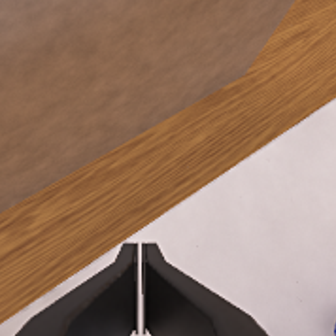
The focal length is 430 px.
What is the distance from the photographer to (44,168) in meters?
1.092

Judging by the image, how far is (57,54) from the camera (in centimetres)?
67.8

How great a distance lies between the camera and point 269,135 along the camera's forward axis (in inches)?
57.79

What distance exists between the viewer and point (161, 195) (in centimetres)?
130.2
